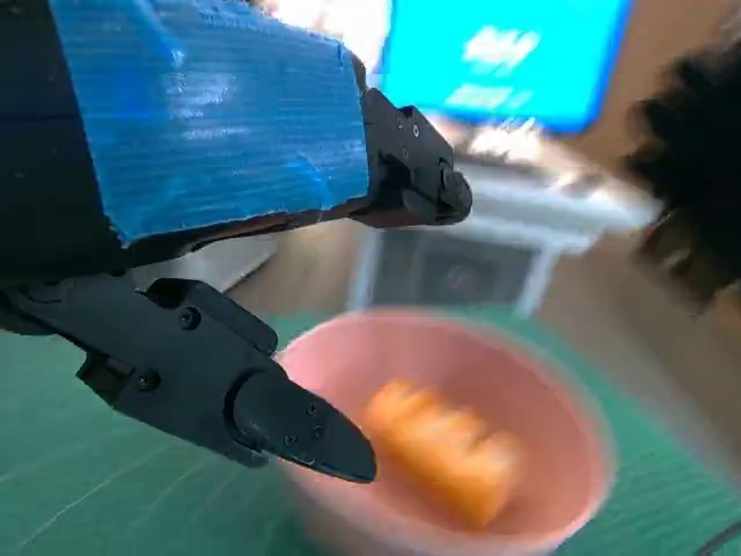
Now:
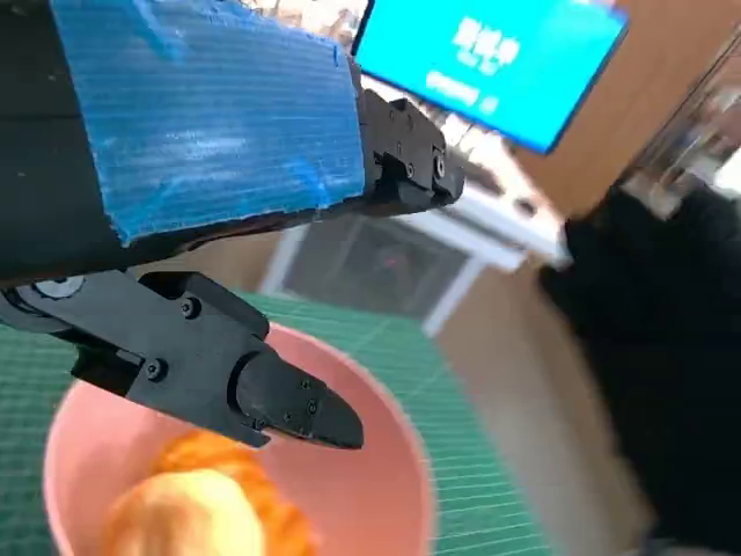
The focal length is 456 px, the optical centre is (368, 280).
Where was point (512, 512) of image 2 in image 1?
[665, 458]
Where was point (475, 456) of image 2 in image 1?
[610, 414]
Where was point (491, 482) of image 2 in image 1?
[634, 434]
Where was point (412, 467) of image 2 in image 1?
[564, 408]
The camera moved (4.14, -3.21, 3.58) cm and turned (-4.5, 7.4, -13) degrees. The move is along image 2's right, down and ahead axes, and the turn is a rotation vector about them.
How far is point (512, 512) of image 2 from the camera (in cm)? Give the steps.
In image 1: (665, 458)
Lens distortion: small
Without the rotation = (665, 458) rotated by (4.5, -7.4, 13) degrees = (542, 458)
Parallax in y = 458 - 512 = -54 px
Pixels from centre = 458 - 280 = 178 px
Depth = (focal length * move down - pixels from centre * move ahead) / parallax = (456 * (-3.21) - 178 * 3.58) / (-54) = (-1463.76 - 637.24) / (-54) = -2101 / (-54) = 38.9 cm
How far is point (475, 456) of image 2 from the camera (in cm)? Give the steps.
In image 1: (610, 414)
Lens distortion: small
Without the rotation = (610, 414) rotated by (4.5, -7.4, 13) degrees = (506, 411)
Parallax in y = 411 - 456 = -45 px
Pixels from centre = 411 - 280 = 131 px
Depth = (focal length * move down - pixels from centre * move ahead) / parallax = (456 * (-3.21) - 131 * 3.58) / (-45) = (-1463.76 - 468.98) / (-45) = -1932.74 / (-45) = 42.9 cm
